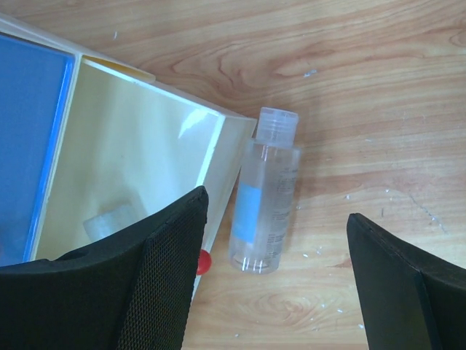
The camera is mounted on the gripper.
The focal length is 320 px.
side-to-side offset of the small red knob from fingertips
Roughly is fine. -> left by 2 in
